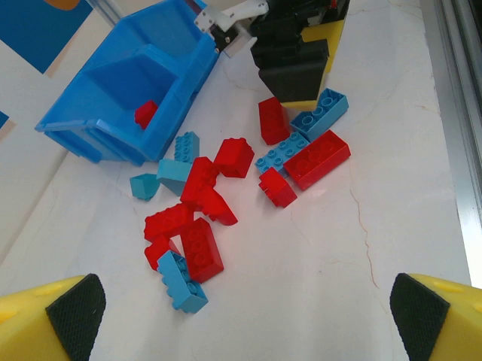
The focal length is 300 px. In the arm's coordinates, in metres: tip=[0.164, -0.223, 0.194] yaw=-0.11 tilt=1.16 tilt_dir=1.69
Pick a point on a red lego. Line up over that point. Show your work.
Red lego: pixel (328, 150)
Spot straight below the gripper: (360, 356)
Offset right in the picture ≈ 0.016 m, after correcting for the viewing angle (in raw pixels, the point is left of the landing spot)
Offset up in the picture ≈ 0.181 m
Picture right, in the arm's axes = (cos(yaw), sin(yaw)) = (cos(-0.11), sin(-0.11)) = (0.994, -0.110)
Picture up, in the arm's axes = (-sin(yaw), cos(yaw)) = (0.110, 0.994)
Move = offset right × picture right + offset up × picture up = 0.016 × (0.994, -0.110) + 0.181 × (0.110, 0.994) = (0.036, 0.178) m
Goal = tip + move = (0.164, -0.223) + (0.036, 0.178) = (0.200, -0.045) m
Distance to move = √(0.036² + 0.178²) = 0.182 m
Lined up to begin with (within 0.02 m)? 0.182 ≥ 0.02, so no
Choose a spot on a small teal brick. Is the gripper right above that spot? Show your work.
Small teal brick: pixel (186, 293)
Spot straight below the gripper: (360, 356)
Offset right in the picture ≈ -0.142 m
Offset up in the picture ≈ 0.059 m
Picture right, in the arm's axes = (cos(yaw), sin(yaw)) = (cos(-0.11), sin(-0.11)) = (0.994, -0.110)
Picture up, in the arm's axes = (-sin(yaw), cos(yaw)) = (0.110, 0.994)
Move = offset right × picture right + offset up × picture up = -0.142 × (0.994, -0.110) + 0.059 × (0.110, 0.994) = (-0.135, 0.074) m
Goal = tip + move = (0.164, -0.223) + (-0.135, 0.074) = (0.029, -0.149) m
Distance to move = √((-0.135)² + 0.074²) = 0.154 m
Lined up (within 0.02 m)? 0.154 ≥ 0.02, so no
